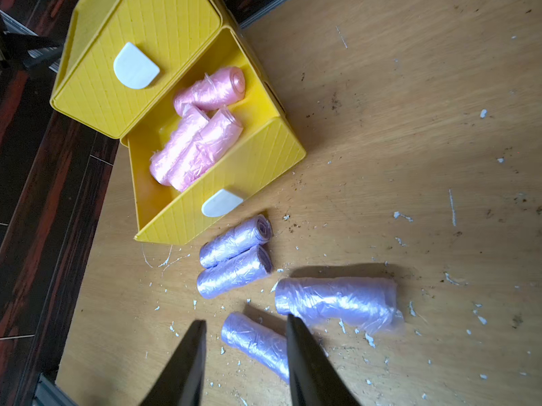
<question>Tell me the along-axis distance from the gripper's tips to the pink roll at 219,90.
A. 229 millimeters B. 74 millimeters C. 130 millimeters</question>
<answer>A. 229 millimeters</answer>
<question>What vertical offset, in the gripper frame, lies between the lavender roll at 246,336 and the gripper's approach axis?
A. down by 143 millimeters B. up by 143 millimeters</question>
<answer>A. down by 143 millimeters</answer>
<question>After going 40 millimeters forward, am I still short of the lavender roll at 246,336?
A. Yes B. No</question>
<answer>A. Yes</answer>
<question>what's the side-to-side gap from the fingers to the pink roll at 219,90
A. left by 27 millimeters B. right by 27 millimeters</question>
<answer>A. left by 27 millimeters</answer>
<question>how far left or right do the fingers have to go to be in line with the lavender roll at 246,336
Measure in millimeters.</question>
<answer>right by 5 millimeters</answer>
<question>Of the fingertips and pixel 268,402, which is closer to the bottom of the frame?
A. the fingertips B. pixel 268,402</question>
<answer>B. pixel 268,402</answer>
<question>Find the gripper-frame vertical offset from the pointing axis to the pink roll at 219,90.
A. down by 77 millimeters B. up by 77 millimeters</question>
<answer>B. up by 77 millimeters</answer>
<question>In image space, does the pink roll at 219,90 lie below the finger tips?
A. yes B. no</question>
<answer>B. no</answer>
